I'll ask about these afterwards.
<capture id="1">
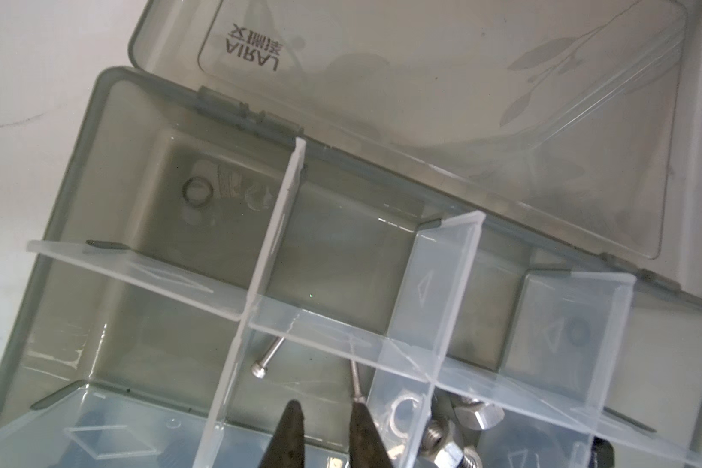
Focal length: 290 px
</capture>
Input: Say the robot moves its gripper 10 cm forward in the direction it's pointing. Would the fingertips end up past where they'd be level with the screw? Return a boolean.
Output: True
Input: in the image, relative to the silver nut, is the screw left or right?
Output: Left.
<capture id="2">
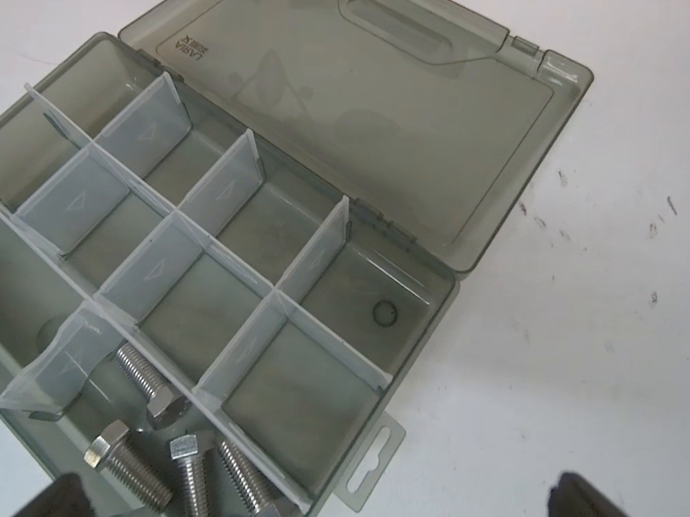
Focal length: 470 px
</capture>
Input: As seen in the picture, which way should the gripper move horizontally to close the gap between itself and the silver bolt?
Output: Left.
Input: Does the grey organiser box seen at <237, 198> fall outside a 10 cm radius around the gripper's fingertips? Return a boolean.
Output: True
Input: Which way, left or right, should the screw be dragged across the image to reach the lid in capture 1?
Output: Right.
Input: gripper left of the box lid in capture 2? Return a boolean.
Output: True
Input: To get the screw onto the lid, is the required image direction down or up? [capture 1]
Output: Up.
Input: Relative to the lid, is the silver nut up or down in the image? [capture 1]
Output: Down.
